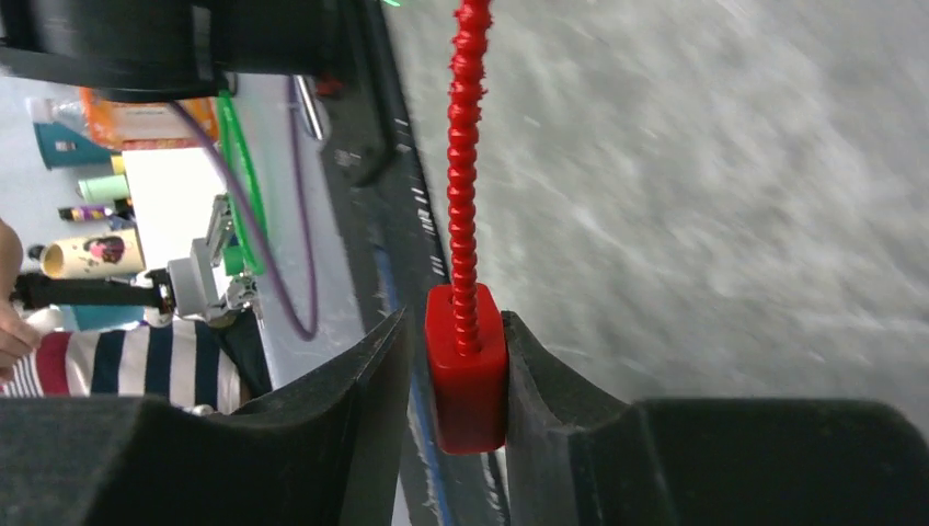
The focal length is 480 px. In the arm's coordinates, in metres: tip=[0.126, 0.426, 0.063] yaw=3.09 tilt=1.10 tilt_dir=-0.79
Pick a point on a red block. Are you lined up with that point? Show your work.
Red block: pixel (468, 366)
Spot straight below the gripper: (567, 293)
Error right in the picture ≈ 0.034 m (as if seen from straight overhead; perspective puts the point's pixel left of the landing spot)
Error up in the picture ≈ 0.003 m
Picture right, in the arm's axes = (cos(yaw), sin(yaw)) = (cos(3.09), sin(3.09)) = (-0.999, 0.052)
Picture up, in the arm's axes = (-sin(yaw), cos(yaw)) = (-0.052, -0.999)
Move = error right × picture right + error up × picture up = 0.034 × (-0.999, 0.052) + 0.003 × (-0.052, -0.999) = (-0.034, -0.001) m
New position = tip + move = (0.126, 0.426) + (-0.034, -0.001) = (0.092, 0.425) m
Length of the move = √((-0.034)² + (-0.001)²) = 0.034 m
Lined up (within 0.02 m)? 0.034 ≥ 0.02, so no
